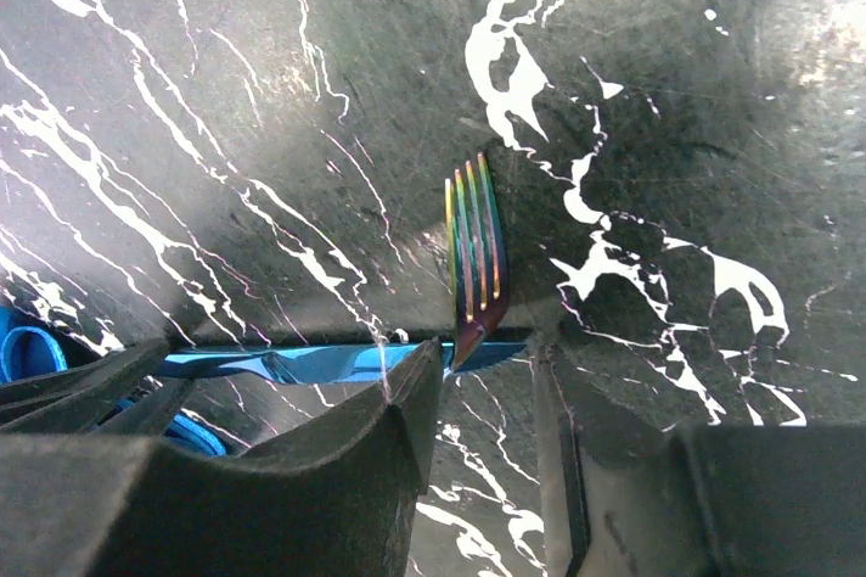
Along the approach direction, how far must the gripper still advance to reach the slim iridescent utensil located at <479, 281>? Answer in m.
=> 0.009
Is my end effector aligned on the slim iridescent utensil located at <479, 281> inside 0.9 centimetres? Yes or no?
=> no
